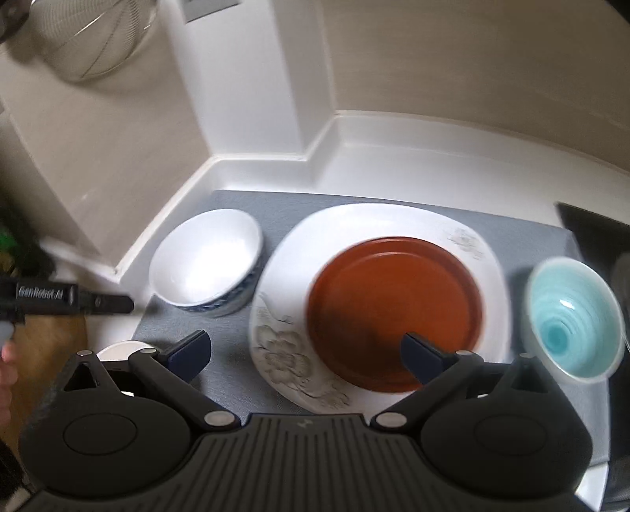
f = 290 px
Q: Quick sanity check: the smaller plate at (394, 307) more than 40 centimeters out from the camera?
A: no
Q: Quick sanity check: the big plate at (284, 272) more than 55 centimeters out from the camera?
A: no
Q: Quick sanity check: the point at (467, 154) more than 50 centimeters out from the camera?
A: no
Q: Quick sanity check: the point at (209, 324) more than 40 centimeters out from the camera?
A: no
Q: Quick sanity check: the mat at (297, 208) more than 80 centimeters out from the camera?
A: no
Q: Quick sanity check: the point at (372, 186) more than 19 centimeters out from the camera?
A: yes
